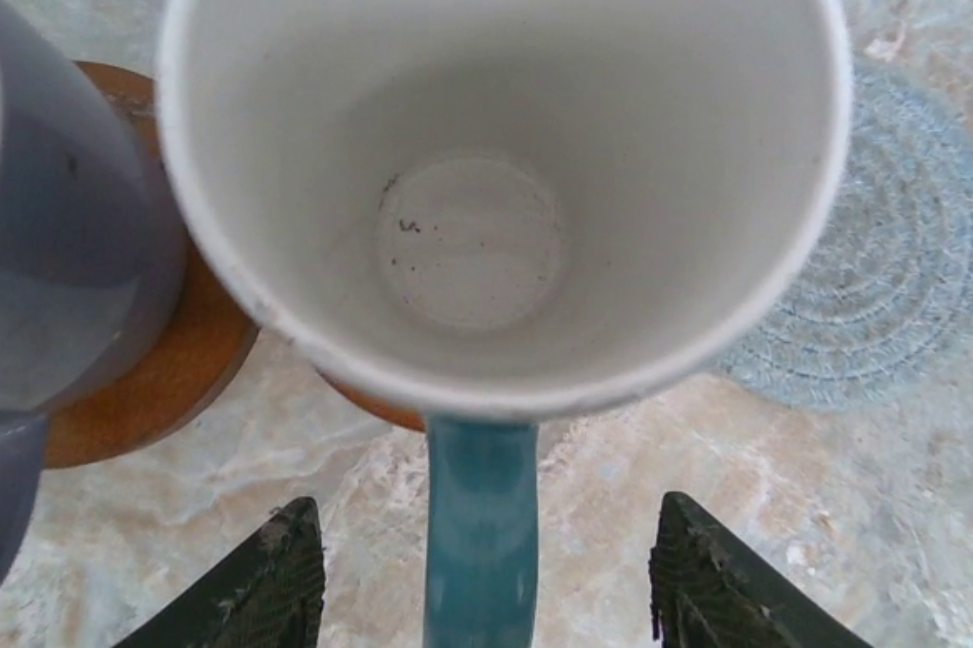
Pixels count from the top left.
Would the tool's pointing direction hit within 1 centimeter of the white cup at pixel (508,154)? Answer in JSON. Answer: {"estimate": false}
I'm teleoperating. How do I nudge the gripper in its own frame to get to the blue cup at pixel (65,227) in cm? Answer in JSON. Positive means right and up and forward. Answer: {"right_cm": -6.9, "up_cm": 3.6, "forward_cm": 2.9}
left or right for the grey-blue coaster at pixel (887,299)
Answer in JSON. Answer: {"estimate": "right"}
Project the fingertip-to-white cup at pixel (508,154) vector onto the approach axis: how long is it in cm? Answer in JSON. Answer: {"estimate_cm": 10.0}
